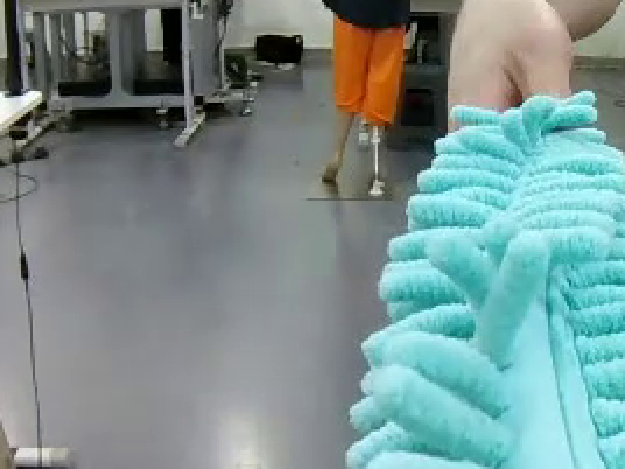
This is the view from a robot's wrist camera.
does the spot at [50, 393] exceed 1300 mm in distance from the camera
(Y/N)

Y

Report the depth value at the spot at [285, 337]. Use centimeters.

244.5 cm

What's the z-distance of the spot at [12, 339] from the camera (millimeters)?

2485 mm

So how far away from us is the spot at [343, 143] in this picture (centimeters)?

359.7 cm

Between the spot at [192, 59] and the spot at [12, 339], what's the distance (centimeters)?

225.5 cm

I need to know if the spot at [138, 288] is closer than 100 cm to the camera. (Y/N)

N

